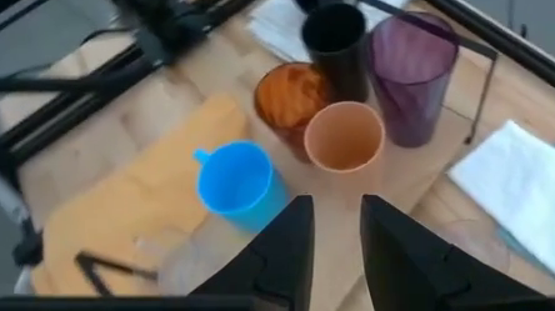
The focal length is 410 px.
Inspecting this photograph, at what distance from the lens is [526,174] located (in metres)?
0.479

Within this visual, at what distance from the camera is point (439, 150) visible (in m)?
0.489

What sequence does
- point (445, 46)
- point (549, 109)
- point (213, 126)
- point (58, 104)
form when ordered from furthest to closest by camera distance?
point (58, 104) > point (213, 126) > point (549, 109) > point (445, 46)

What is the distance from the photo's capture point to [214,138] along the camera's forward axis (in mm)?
627

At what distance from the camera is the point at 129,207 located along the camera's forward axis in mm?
620

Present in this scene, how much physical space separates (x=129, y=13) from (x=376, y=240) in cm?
66.6

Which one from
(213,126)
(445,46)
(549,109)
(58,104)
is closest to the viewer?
(445,46)

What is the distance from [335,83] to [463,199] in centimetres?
21.7

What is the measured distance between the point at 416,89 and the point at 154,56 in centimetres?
51.3

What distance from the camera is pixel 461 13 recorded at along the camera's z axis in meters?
0.610

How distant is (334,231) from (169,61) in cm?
44.9

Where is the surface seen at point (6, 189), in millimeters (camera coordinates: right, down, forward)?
(-427, 53, 671)

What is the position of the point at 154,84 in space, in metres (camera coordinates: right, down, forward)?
(-0.217, -0.127, 0.733)

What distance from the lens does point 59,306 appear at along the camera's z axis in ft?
0.121

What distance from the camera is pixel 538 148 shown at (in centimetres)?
49.1

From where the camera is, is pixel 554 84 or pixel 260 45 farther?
pixel 260 45

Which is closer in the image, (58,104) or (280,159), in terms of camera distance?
(280,159)

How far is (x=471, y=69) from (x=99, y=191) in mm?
593

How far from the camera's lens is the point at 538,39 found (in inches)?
58.91

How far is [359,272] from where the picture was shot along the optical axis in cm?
45.2

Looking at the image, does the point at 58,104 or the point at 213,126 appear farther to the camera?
the point at 58,104

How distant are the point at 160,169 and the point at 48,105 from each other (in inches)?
11.34

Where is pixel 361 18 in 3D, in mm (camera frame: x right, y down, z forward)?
(95, -155, 447)
